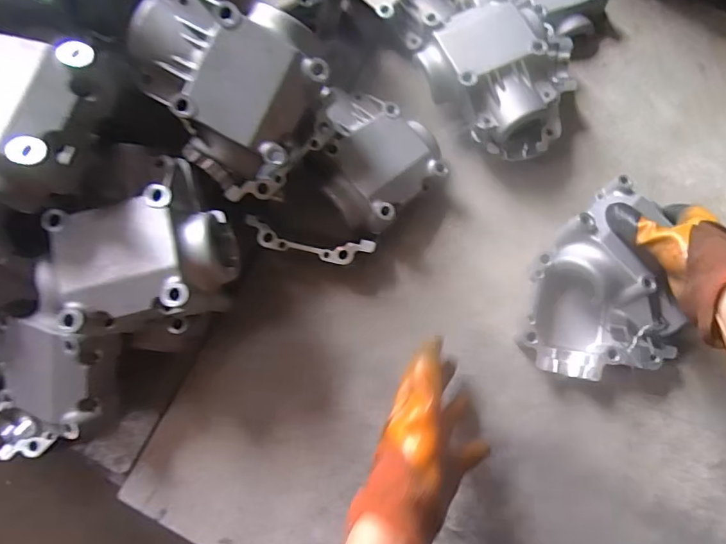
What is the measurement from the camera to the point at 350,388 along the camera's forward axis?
514 millimetres

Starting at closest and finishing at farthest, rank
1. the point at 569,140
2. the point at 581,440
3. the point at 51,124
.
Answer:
the point at 51,124, the point at 581,440, the point at 569,140

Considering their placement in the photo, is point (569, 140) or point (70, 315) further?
point (569, 140)

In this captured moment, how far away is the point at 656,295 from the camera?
43.3 cm

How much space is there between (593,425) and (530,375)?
0.254 ft

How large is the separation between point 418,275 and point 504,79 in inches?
8.64

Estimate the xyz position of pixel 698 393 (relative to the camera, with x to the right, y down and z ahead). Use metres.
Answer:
(0.362, 0.131, 0.488)

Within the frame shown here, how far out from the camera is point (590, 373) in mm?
448

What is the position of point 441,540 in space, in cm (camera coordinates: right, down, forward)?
(7.9, 26.6, 47.4)

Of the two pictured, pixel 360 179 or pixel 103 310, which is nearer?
pixel 103 310

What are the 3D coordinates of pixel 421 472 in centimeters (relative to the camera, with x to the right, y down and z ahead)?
(4.2, 14.1, 33.8)

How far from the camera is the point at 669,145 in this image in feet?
1.710

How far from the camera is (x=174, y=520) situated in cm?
50.7

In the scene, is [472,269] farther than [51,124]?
Yes

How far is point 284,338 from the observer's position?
0.522 metres

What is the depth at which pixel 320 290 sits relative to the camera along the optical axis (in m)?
0.525

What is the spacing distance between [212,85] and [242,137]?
0.047 meters

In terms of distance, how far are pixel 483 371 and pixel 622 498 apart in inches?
7.06

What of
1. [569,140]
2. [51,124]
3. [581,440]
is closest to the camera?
[51,124]

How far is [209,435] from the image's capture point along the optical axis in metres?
0.519

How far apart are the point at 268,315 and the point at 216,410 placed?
0.112 meters

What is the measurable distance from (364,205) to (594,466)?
34.5 cm

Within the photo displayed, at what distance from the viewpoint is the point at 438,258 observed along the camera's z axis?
527 millimetres
